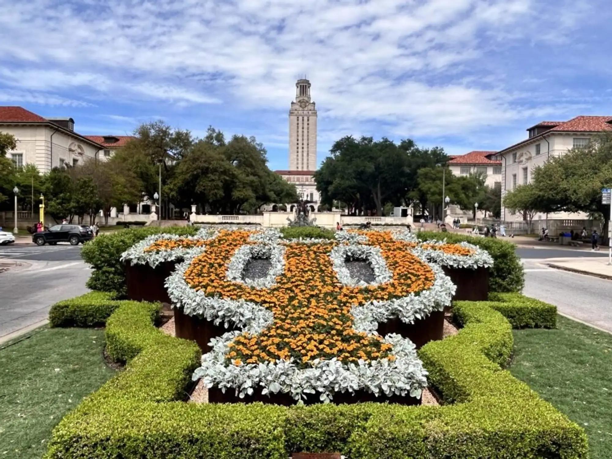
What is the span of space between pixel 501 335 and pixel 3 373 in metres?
6.43

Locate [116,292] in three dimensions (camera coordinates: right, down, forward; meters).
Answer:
(-3.82, 1.26, 9.38)

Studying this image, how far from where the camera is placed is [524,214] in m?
58.3

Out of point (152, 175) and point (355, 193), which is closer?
point (152, 175)

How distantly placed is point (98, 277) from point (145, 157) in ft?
147

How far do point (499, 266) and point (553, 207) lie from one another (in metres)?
31.5

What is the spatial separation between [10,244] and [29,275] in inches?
785

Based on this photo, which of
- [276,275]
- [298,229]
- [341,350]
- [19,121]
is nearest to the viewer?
[341,350]

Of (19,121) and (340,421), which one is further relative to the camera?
(19,121)

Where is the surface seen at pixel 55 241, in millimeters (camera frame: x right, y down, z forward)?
(-17234, 854, 32156)

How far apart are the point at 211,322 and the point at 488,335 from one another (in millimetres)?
3686

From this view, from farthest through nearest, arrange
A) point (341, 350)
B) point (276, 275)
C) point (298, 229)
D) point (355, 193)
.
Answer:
point (355, 193) → point (298, 229) → point (276, 275) → point (341, 350)

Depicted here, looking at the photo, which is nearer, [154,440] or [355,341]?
[154,440]

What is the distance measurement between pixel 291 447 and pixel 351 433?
1.50 feet

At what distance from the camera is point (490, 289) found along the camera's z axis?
973 cm

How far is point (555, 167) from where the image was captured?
120ft

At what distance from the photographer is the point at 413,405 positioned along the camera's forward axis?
13.4 ft

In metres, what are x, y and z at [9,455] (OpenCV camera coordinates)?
(-2.45, 1.87, 3.86)

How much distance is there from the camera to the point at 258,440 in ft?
10.7

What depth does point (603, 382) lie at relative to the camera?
5.64 metres

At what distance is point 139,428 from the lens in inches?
129

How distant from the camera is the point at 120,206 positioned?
4988 cm

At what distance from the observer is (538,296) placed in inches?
490
